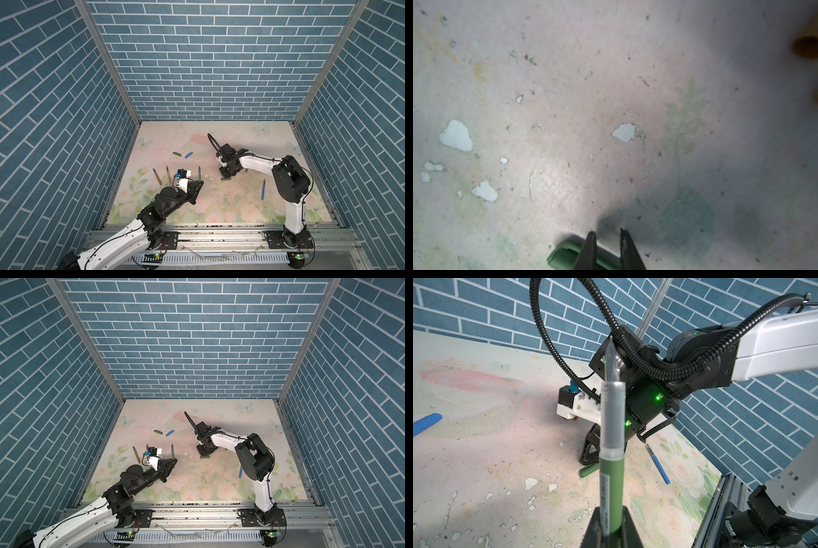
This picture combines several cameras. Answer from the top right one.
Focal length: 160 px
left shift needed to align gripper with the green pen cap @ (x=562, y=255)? Yes.
